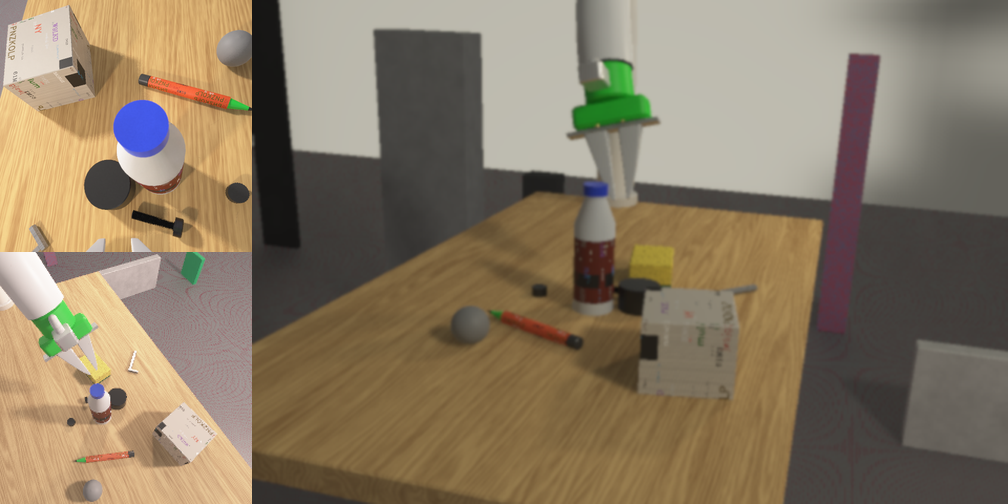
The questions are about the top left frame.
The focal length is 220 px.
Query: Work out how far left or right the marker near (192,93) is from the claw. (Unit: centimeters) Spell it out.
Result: Nine centimetres to the right
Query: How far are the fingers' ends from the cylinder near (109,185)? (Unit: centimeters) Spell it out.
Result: Eleven centimetres
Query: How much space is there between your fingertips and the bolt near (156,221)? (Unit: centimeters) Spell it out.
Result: Twelve centimetres
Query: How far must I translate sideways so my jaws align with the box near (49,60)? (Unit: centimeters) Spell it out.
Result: Eight centimetres to the left
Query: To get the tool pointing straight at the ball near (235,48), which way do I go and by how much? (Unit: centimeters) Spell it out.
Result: Fourteen centimetres to the right / sixteen centimetres up
